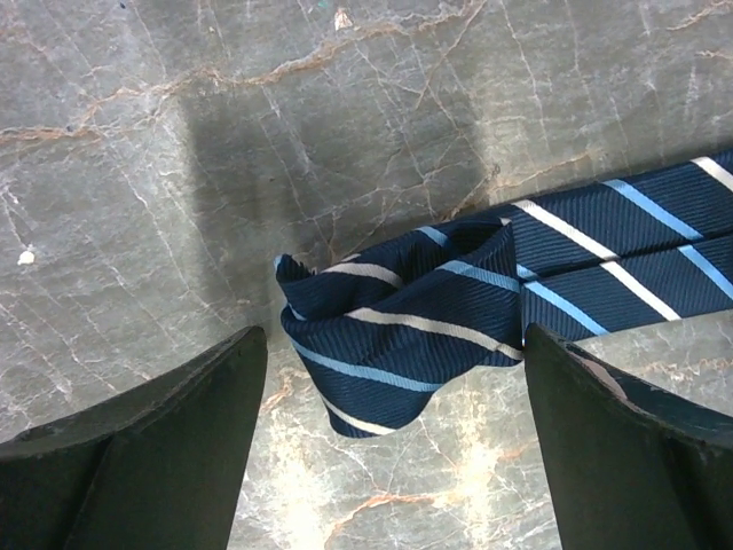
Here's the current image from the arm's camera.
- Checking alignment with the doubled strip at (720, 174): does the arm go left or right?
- right
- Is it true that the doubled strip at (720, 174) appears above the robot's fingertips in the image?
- yes
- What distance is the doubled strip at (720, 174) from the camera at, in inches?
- 5.7 inches
